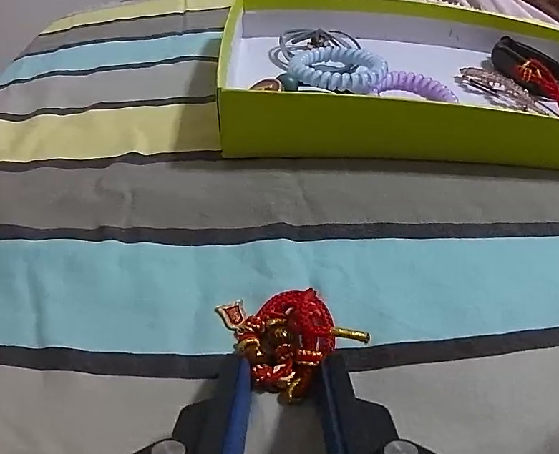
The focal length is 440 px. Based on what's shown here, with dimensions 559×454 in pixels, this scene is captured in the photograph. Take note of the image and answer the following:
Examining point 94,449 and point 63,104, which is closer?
point 94,449

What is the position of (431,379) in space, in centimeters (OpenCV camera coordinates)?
(4.7, 4.7, 12.4)

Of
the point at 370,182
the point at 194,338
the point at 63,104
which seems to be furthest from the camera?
the point at 63,104

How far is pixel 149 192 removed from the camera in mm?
179

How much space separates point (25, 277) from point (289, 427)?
11.1 centimetres

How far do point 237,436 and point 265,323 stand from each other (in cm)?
4.7

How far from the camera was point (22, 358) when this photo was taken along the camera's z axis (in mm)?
124

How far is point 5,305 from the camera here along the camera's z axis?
0.138 metres

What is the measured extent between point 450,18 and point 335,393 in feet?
0.972

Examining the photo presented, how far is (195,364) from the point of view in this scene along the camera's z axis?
0.127 metres

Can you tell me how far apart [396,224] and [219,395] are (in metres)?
0.103

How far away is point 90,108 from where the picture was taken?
0.755 ft

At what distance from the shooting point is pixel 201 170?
18.9 cm

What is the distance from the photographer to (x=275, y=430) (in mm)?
114

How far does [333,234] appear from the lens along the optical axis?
6.49 inches

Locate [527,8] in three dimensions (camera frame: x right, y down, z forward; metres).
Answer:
(0.344, -0.313, 0.491)

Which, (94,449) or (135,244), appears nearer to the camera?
(94,449)

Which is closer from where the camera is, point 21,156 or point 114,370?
point 114,370

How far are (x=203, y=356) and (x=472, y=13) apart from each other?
30.5 centimetres

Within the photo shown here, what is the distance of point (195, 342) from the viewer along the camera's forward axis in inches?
5.23

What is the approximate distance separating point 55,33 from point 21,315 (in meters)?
0.300

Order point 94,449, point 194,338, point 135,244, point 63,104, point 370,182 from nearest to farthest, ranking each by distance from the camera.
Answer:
point 94,449
point 194,338
point 135,244
point 370,182
point 63,104

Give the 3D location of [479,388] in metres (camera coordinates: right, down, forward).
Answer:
(0.063, 0.050, 0.121)
